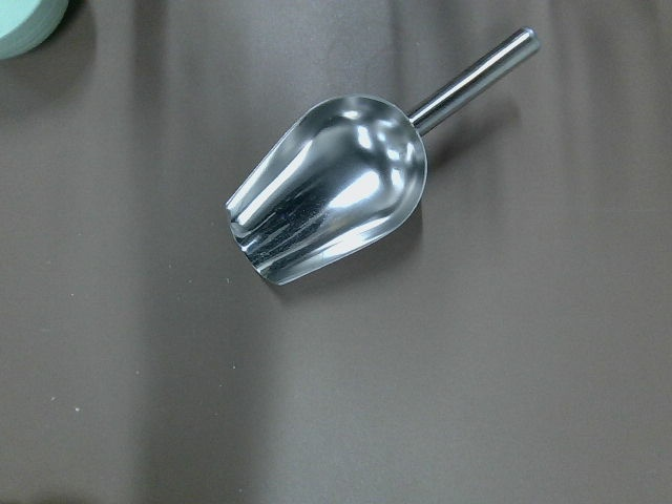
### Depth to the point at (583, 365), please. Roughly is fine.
approximately 34 centimetres

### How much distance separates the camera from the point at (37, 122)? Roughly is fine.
approximately 36 centimetres

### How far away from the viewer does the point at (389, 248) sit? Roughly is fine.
approximately 35 centimetres

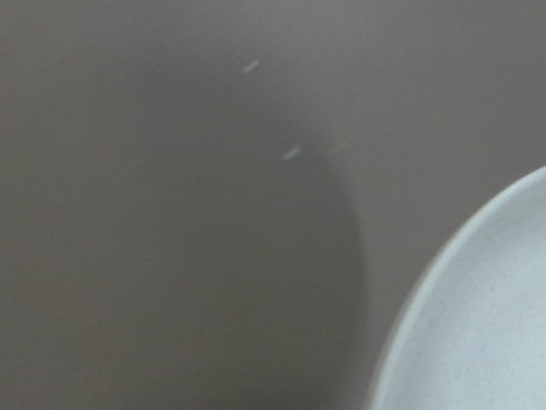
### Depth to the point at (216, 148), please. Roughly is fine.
approximately 28 centimetres

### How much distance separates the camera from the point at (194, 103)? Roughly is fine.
approximately 28 centimetres

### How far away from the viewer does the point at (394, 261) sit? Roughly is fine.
approximately 31 centimetres

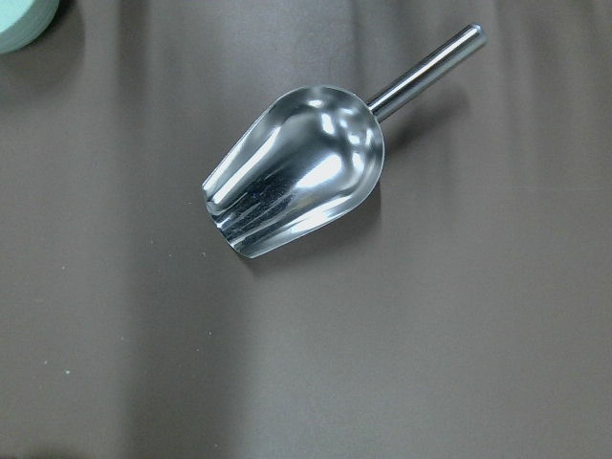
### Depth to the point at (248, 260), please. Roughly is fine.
approximately 35 centimetres

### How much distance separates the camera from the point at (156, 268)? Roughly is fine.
approximately 35 centimetres

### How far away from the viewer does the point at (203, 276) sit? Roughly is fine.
approximately 35 centimetres

